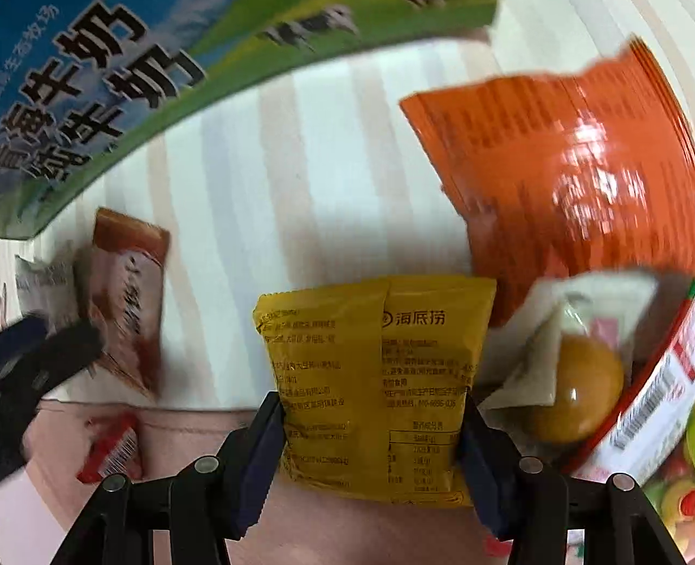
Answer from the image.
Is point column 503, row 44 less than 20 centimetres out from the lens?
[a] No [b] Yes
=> b
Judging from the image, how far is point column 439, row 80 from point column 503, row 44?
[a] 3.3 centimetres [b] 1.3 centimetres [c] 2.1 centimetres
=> a
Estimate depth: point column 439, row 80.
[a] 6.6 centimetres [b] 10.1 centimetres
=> b
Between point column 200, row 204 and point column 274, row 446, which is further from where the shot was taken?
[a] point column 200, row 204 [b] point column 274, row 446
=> a
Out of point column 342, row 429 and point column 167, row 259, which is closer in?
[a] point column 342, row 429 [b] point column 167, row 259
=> a
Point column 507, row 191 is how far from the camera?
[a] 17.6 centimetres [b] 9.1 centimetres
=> b
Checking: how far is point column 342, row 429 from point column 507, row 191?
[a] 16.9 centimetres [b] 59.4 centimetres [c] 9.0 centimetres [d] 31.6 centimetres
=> c
